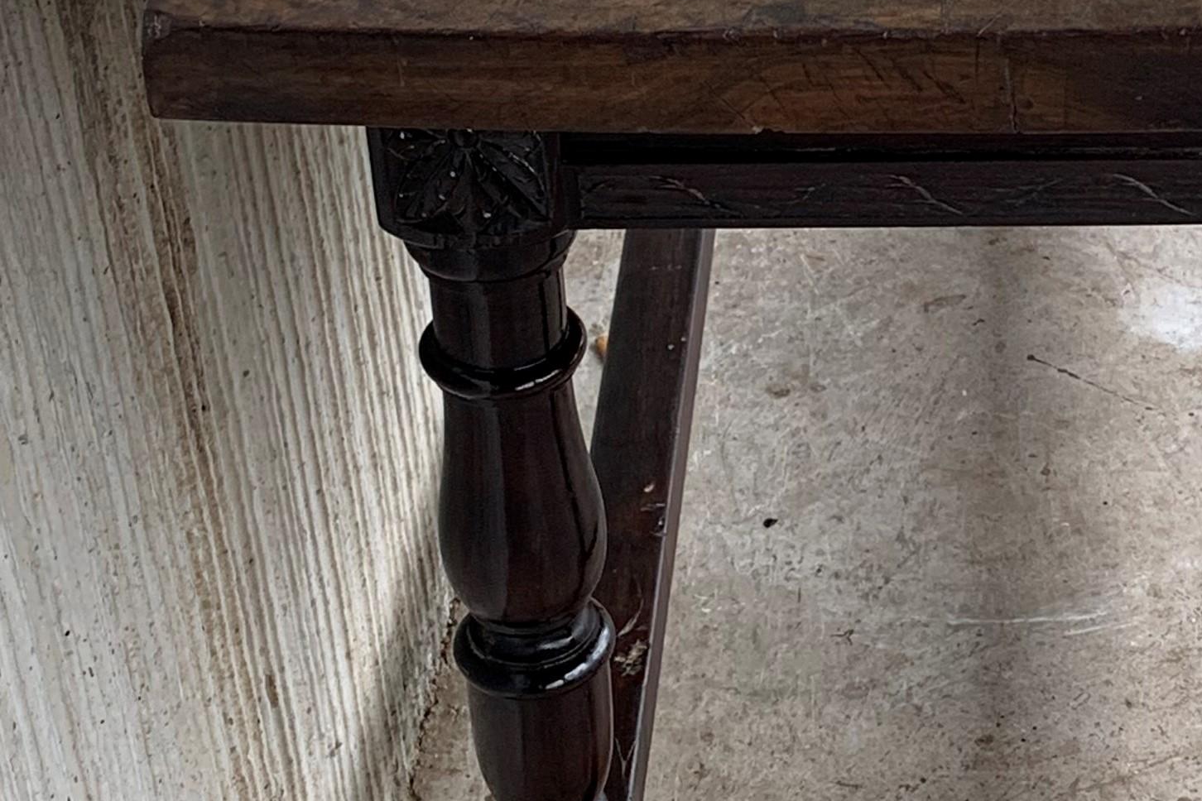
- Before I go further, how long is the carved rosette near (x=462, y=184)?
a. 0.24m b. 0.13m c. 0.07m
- c.
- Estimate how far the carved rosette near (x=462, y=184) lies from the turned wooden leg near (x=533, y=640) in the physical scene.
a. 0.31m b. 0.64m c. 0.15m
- a.
